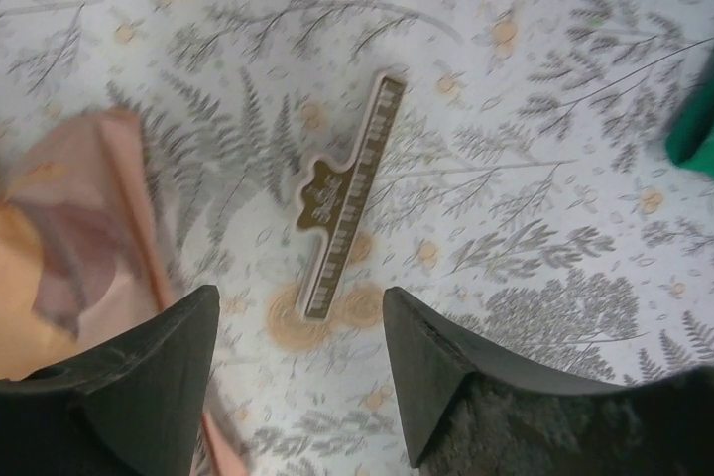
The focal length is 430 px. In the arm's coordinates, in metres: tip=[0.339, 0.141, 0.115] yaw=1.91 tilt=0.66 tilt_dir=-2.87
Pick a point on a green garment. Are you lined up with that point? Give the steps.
Green garment: pixel (693, 136)
Where the gripper would land if lowered straight down: (292, 235)
Error right in the picture: about 0.228 m
Error up in the picture: about 0.056 m
Picture right, in the arm's axes = (cos(yaw), sin(yaw)) = (cos(1.91), sin(1.91)) = (-0.333, 0.943)
Picture up, in the arm's axes = (-sin(yaw), cos(yaw)) = (-0.943, -0.333)
Move = error right * picture right + error up * picture up = 0.228 * (-0.333, 0.943) + 0.056 * (-0.943, -0.333) = (-0.129, 0.196) m
Goal = tip + move = (0.339, 0.141) + (-0.129, 0.196) = (0.210, 0.337) m
Length of the move = sqrt((-0.129)^2 + 0.196^2) = 0.235 m
Lined up (within 0.02 m)? 0.235 >= 0.02, so no
